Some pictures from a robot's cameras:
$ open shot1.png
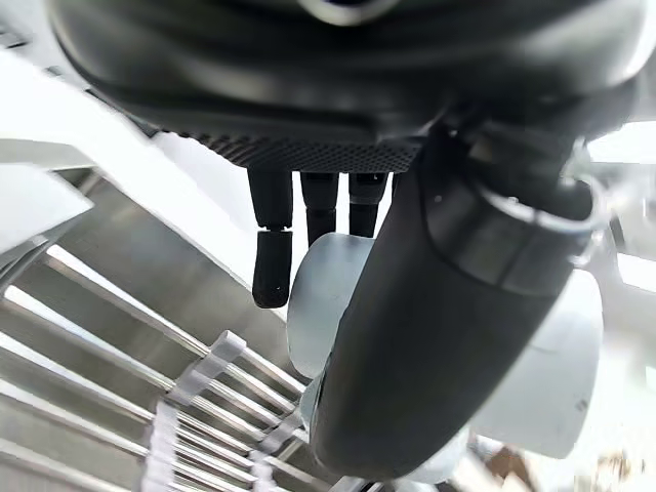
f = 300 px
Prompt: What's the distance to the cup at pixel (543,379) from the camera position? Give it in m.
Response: 0.099

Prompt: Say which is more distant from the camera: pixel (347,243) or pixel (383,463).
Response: pixel (347,243)

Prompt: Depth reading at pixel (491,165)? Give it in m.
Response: 0.045

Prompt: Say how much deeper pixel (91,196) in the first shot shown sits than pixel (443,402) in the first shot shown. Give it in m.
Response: 0.176

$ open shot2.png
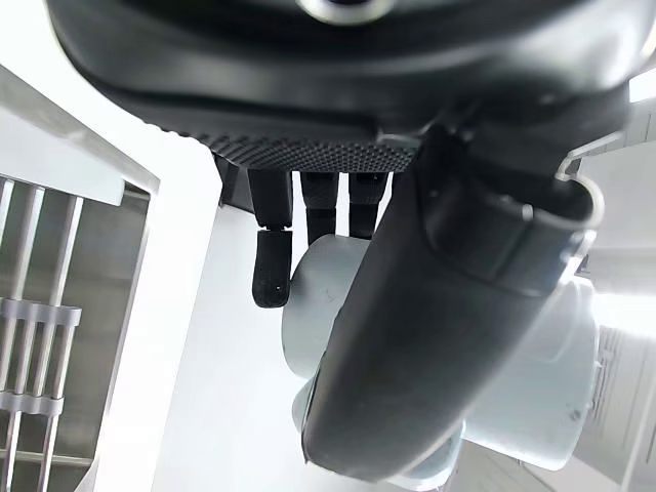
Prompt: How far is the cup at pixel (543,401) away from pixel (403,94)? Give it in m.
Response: 0.105

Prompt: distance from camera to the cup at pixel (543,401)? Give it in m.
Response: 0.099

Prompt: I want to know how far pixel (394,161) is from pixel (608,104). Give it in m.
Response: 0.041

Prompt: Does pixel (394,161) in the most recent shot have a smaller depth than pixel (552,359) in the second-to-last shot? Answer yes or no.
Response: yes

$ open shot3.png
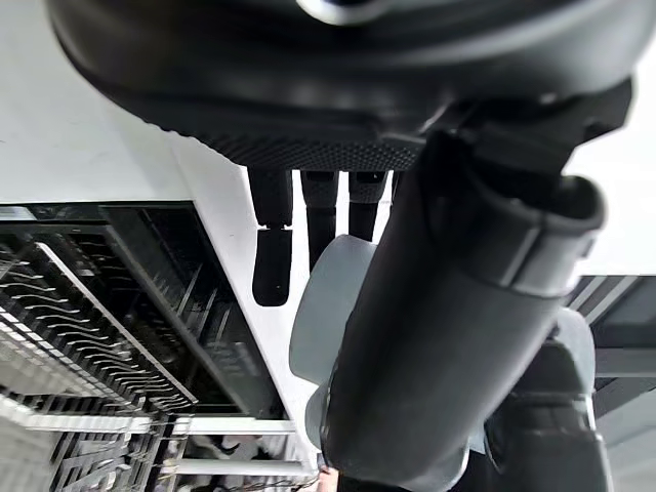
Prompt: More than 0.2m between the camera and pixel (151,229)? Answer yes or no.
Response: yes

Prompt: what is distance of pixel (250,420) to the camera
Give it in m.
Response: 0.700

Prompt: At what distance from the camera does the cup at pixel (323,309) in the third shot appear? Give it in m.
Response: 0.135

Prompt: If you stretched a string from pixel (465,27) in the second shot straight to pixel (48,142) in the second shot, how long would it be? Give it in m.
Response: 0.248

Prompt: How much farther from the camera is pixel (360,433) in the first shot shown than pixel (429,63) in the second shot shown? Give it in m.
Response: 0.030

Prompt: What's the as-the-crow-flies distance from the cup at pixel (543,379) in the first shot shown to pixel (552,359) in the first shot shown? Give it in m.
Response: 0.007

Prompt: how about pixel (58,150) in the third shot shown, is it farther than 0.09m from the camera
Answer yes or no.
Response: yes

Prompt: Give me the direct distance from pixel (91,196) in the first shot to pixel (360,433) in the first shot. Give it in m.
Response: 0.275

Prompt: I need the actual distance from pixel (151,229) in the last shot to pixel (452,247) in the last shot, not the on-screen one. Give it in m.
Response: 0.309

